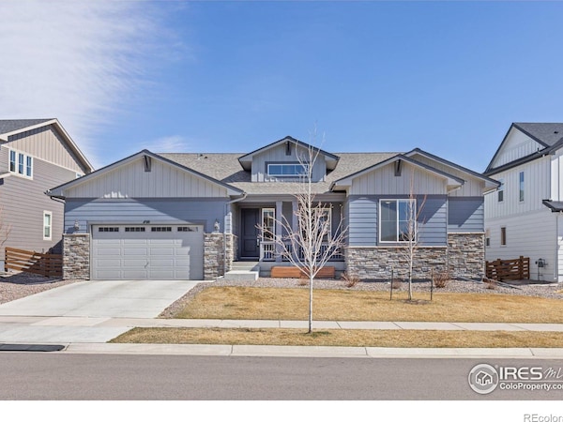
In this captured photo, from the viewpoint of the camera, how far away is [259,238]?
88.0ft

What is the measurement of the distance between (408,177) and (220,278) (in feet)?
30.1

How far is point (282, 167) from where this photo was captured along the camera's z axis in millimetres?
26719

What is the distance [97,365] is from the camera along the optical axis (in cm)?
923

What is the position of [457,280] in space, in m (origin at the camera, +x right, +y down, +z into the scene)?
(7.71, 3.06, 23.49)

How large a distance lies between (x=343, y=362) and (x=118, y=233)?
16.2 meters

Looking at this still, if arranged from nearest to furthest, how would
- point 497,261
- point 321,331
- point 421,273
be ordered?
1. point 321,331
2. point 421,273
3. point 497,261

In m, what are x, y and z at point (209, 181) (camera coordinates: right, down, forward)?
(-3.09, -1.27, 23.15)

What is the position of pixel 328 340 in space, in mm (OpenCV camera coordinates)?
(1007, 2760, 11395)

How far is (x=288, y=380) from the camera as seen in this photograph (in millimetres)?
8218

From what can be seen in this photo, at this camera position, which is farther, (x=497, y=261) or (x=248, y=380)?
(x=497, y=261)

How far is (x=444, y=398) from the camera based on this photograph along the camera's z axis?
7.27 m

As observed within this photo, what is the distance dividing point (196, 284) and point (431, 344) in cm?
1205

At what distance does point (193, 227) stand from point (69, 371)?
14.9 meters

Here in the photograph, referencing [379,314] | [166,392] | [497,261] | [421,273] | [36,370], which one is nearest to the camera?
[166,392]

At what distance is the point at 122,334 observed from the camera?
39.6ft

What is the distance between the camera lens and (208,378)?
326 inches

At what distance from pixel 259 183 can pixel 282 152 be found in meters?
1.95

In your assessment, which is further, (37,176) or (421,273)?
(37,176)

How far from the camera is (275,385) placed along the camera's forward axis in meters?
7.82

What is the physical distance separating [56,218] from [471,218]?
24271 millimetres

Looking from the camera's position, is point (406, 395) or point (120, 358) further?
point (120, 358)

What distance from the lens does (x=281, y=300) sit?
56.7ft
